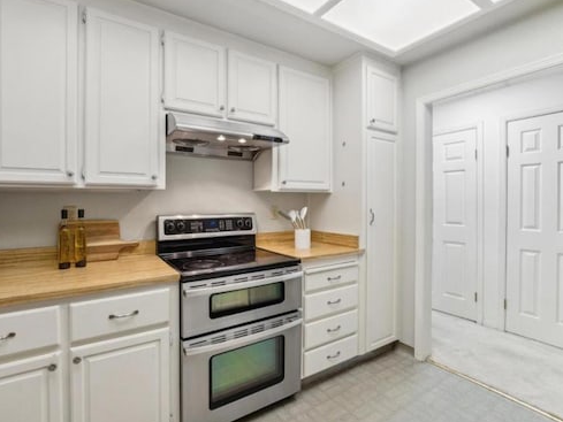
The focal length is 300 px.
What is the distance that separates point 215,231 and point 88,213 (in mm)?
844

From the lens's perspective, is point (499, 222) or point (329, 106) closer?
point (329, 106)

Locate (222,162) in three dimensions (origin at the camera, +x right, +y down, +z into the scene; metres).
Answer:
(-0.47, -0.38, 2.39)

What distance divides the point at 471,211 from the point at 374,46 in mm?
2077

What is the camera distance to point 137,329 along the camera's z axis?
1440 mm

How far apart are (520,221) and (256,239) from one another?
8.36ft

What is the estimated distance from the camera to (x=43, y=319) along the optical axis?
1218mm

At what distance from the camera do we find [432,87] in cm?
250

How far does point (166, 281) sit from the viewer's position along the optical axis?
151cm

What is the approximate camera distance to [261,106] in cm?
224

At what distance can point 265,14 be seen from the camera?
190 cm

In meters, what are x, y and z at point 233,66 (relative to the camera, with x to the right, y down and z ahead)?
(-0.34, -1.01, 2.10)

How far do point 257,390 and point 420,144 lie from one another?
219 centimetres

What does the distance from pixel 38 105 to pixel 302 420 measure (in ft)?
7.45

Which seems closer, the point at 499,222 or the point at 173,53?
the point at 173,53

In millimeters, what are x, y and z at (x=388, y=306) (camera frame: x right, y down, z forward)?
(900, 812, 2630)

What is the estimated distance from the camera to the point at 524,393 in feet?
7.01

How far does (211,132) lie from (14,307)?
50.3 inches

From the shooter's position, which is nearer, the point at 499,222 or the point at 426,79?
the point at 426,79

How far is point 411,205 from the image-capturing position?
104 inches

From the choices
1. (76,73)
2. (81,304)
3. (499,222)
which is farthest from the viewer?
(499,222)

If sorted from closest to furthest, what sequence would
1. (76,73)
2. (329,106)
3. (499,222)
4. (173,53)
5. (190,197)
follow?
(76,73) < (173,53) < (190,197) < (329,106) < (499,222)

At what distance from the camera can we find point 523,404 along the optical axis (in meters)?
2.02
